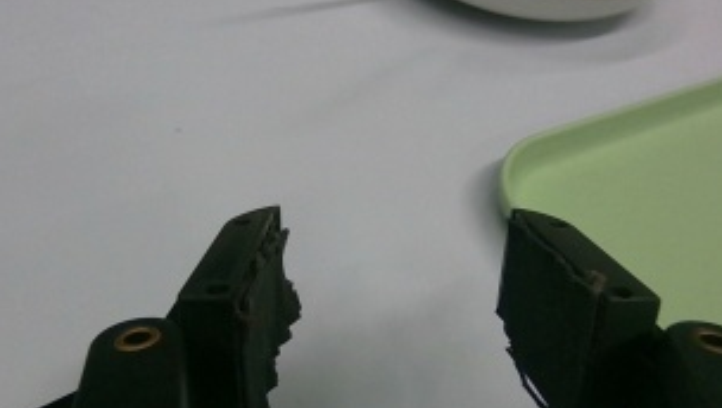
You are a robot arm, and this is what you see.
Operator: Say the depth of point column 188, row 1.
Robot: Roughly 11.6 in
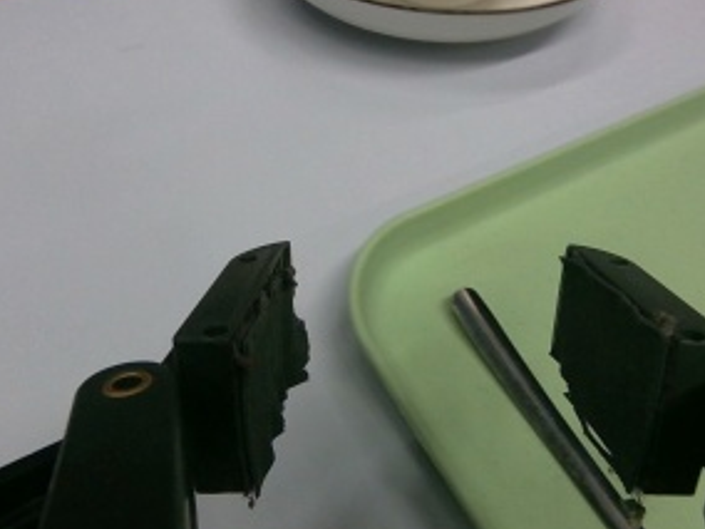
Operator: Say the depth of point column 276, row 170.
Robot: Roughly 8.0 in
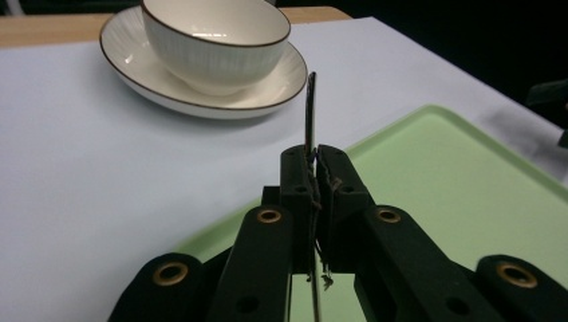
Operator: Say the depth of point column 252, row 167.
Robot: Roughly 8.8 in
